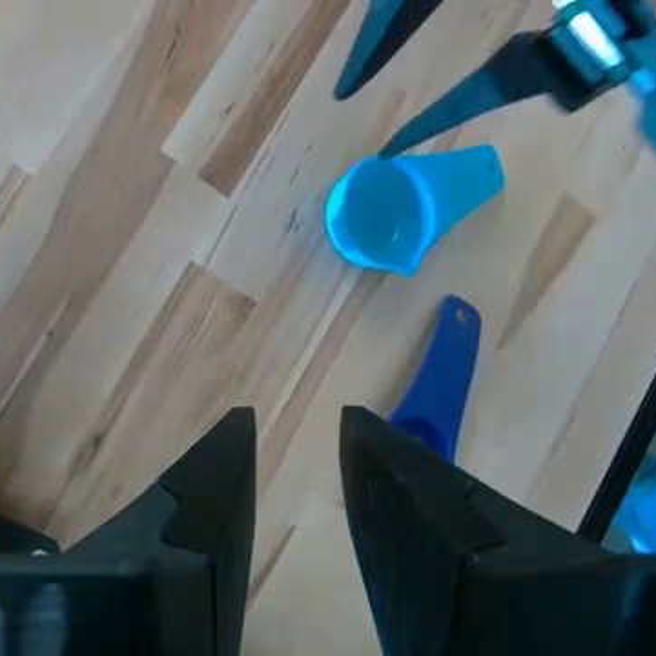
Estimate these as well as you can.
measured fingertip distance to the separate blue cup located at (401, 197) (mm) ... 236
